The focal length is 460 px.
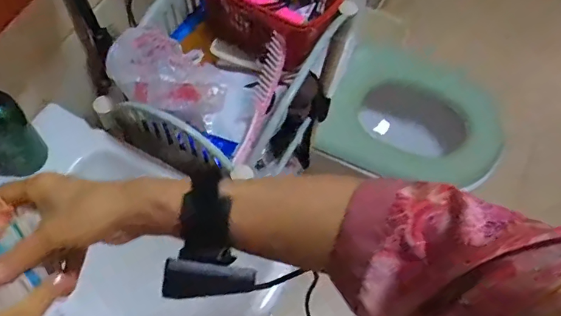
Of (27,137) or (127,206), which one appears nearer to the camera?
(127,206)

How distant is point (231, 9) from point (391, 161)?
2.668ft

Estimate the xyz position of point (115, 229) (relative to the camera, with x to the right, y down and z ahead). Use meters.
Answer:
(-0.126, 0.054, 0.338)

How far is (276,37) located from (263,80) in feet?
0.203

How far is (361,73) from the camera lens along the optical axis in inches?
54.19

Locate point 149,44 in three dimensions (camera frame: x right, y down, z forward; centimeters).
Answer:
(-16.7, -14.5, 58.3)

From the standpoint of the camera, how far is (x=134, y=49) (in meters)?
0.589

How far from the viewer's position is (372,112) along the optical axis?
1459mm

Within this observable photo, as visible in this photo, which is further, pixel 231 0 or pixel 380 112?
pixel 380 112

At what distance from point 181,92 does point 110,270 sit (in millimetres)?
304

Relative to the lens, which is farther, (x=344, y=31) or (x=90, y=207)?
(x=344, y=31)

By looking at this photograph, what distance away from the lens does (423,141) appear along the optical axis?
1.373 m

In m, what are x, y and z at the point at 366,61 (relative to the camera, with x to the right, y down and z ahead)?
(0.230, -0.262, 1.350)

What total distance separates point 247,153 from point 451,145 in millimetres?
842

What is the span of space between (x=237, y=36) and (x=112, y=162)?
0.271 m

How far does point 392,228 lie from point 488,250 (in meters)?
0.061

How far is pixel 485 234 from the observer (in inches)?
11.42

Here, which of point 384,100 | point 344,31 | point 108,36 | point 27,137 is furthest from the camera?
point 384,100

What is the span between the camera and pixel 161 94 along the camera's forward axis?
22.88 inches

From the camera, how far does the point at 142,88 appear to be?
586mm

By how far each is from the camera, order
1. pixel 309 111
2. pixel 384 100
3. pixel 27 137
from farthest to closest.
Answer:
pixel 384 100, pixel 309 111, pixel 27 137

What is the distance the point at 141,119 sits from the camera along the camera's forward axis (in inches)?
25.14

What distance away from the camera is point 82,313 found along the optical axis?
0.651 m
